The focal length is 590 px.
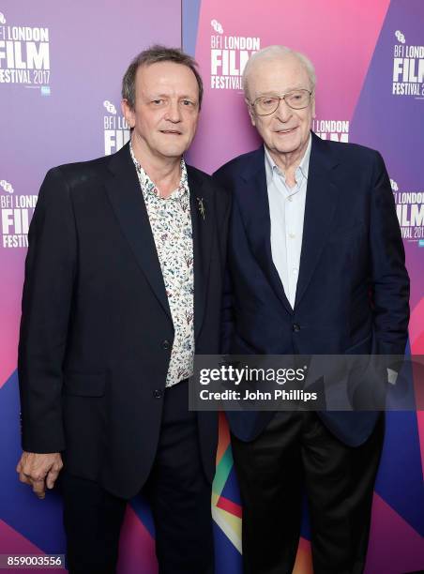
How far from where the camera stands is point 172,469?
196cm

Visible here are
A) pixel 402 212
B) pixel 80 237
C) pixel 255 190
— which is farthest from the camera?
pixel 402 212

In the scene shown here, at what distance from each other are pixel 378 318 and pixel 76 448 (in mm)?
1094

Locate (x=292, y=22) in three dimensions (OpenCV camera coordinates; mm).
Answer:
(315, -1036, 2322)

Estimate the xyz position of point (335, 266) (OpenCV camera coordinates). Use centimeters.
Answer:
(40, -6, 191)

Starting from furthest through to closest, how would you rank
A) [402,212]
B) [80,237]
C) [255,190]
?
1. [402,212]
2. [255,190]
3. [80,237]

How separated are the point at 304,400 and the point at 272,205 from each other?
2.18 feet

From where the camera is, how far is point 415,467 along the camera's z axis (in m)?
2.65

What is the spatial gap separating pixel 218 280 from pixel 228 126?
0.77 m

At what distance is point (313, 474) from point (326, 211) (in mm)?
906

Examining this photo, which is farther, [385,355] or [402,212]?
[402,212]

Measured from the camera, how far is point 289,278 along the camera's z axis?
1916 mm

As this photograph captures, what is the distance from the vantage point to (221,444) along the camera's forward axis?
2506mm

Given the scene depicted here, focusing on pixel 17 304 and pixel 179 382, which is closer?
pixel 179 382

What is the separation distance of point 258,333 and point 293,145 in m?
0.62

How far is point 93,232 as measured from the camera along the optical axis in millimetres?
1705

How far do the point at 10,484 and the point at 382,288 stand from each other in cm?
164

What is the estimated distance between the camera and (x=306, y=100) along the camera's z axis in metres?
1.92

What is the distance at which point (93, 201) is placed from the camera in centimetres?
172

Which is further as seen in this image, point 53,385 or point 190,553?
point 190,553

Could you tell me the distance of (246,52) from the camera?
2.30m

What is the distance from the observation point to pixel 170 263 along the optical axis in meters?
1.78

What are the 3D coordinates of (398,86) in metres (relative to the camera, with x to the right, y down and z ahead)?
(0.77, -0.83, 2.46)
